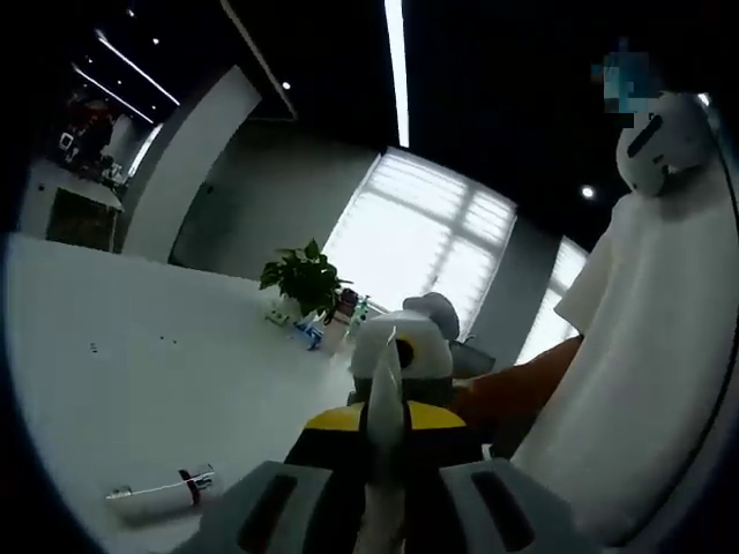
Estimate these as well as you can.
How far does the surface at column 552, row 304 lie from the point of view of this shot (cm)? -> 230.4 cm
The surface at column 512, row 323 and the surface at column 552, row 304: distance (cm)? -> 60.5 cm
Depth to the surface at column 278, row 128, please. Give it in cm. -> 263.8 cm
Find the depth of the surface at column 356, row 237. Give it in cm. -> 250.8 cm
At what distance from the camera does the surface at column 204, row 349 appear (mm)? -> 469 mm
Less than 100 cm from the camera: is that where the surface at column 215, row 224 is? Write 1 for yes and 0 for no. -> 0
